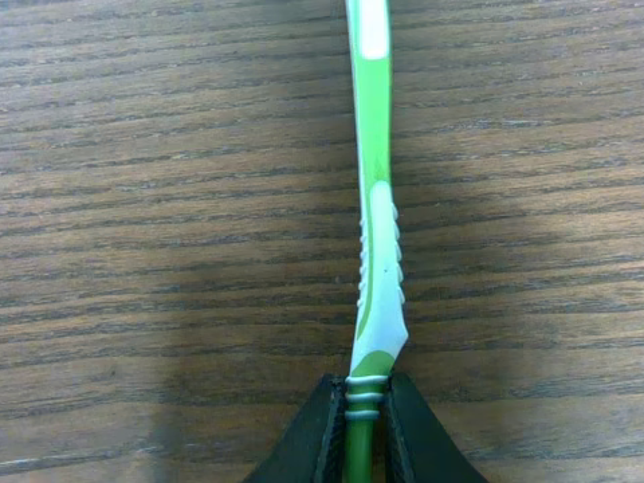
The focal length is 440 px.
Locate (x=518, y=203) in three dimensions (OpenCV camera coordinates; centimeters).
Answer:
(5.0, -1.0, 10.6)

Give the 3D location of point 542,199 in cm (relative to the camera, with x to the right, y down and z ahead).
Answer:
(5.6, -1.1, 10.6)

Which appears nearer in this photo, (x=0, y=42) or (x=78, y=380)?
(x=78, y=380)

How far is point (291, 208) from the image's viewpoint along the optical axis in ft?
0.365

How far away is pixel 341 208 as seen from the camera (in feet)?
0.361

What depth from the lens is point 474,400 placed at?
0.098 meters

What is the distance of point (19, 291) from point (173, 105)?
0.200 ft

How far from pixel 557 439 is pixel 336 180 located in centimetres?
8.0

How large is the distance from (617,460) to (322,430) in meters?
0.074

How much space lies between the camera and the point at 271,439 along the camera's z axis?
101 mm

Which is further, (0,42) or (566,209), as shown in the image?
(0,42)

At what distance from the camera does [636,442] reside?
9.3cm

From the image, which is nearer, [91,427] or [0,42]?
[91,427]

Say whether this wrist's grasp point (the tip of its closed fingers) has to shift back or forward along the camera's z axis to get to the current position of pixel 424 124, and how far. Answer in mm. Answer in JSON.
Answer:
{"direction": "forward", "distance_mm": 18}

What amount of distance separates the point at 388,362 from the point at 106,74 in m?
0.107

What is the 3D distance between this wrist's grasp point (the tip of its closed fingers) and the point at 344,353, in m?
0.011

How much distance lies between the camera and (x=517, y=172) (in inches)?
4.24

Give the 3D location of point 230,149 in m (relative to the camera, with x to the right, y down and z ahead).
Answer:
(-0.024, -0.024, 0.116)

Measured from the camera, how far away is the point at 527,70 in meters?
0.113

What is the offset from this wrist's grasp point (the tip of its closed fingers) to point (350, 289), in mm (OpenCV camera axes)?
(1, -22, 11)

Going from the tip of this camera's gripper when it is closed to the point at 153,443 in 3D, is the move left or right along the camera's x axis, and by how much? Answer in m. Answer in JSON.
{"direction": "left", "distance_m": 0.045}

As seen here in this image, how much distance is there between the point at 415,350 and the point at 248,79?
8.3 cm

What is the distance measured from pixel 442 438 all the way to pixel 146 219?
0.088 m

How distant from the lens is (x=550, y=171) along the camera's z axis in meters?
0.107

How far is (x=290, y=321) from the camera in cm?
10.6
